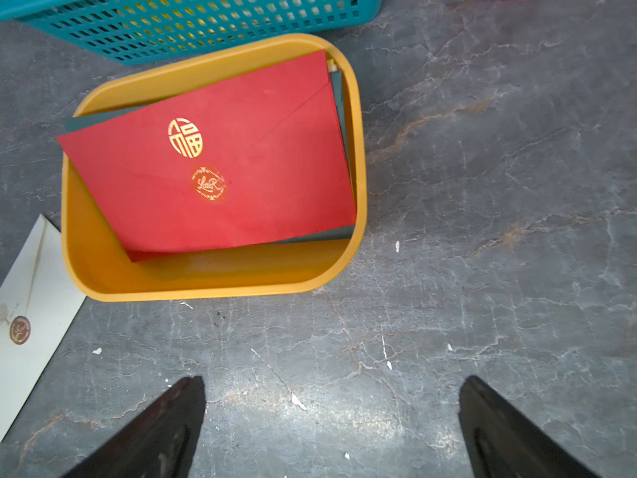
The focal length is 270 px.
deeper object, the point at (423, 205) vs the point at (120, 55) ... point at (120, 55)
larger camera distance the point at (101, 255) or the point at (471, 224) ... point at (101, 255)
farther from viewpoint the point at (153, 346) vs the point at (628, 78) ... point at (153, 346)
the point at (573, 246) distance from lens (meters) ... 0.187
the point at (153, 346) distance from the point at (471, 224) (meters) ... 0.313
